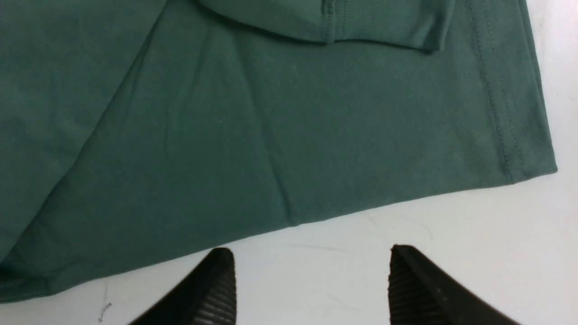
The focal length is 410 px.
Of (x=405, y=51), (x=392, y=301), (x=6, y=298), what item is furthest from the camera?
(x=6, y=298)

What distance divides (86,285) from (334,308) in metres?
0.160

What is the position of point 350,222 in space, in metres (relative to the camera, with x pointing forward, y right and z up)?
(0.237, 0.031, -0.031)

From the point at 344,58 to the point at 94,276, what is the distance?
8.14 inches

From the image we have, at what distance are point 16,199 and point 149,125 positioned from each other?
4.03 inches

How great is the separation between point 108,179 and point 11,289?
0.344 ft

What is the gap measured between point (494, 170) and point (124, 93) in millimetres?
211

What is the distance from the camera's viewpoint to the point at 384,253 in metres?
0.238

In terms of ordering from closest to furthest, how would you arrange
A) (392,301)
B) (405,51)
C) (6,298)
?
(392,301) → (405,51) → (6,298)

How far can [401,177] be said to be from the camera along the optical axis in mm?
228

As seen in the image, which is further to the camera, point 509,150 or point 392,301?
point 509,150

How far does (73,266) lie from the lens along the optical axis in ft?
0.866

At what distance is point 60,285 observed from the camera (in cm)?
26.7

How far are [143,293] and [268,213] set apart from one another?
100 mm

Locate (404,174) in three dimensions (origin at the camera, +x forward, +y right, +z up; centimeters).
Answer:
(22.8, 5.9, -0.3)

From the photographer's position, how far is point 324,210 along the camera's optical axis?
0.237 m

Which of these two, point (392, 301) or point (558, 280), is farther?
point (558, 280)

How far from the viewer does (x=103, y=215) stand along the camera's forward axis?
0.255 m

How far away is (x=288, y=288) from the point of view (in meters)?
0.249

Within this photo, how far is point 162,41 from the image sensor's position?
0.746 ft

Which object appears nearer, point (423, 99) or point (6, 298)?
point (423, 99)

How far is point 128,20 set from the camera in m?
0.226

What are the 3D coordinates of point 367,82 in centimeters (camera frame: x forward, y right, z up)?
(22.0, 3.8, 4.7)
